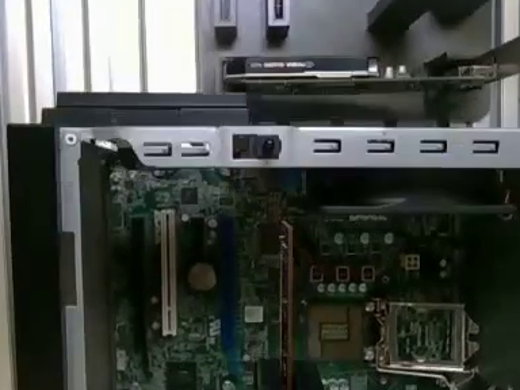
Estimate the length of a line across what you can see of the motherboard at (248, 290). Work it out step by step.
Physical size ≈ 24.6 cm
Edges: (115, 295), (458, 284)
Size in pixels = √((458 − 115)² + (295 − 284)²) = 343 px
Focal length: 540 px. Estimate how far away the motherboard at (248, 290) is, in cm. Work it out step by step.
Depth = focal length × physical size ÷ size in pixels = 540 × 24.6 ÷ 343 = 38.7 cm
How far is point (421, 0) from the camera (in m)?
0.311
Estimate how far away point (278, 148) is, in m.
0.217
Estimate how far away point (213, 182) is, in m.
0.375
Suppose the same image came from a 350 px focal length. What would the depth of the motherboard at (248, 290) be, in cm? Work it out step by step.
Depth = focal length × physical size ÷ size in pixels = 350 × 24.6 ÷ 343 = 25.1 cm
